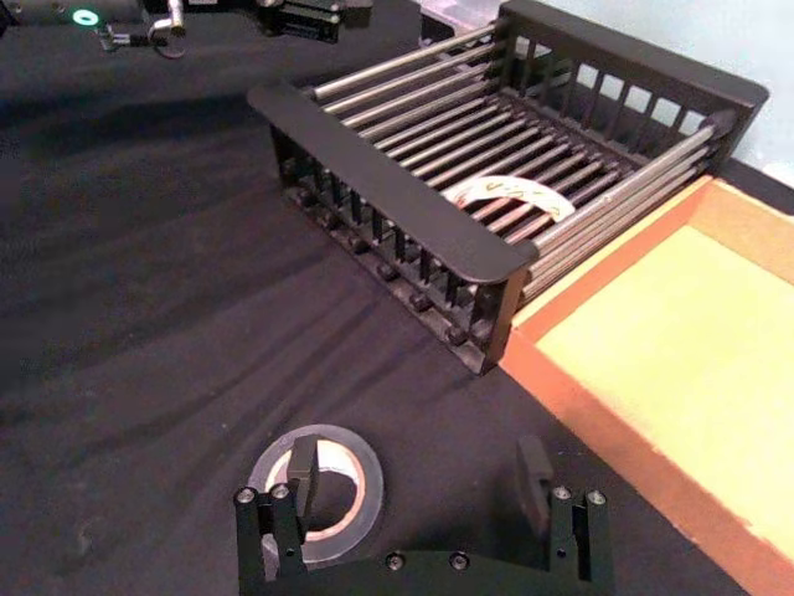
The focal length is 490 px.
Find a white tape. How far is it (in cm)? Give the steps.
Position in the image: (489, 186)
Endpoints: (451, 187), (571, 204)
Apparent size = √((571 − 451)² + (204 − 187)²) = 121 px
Actual size ≈ 8.4 cm
Depth = focal length × actual size / apparent size = 490 × 8.4 / 121 = 34.0 cm
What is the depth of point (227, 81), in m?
0.503
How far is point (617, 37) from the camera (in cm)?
35.6
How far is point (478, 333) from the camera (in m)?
0.255
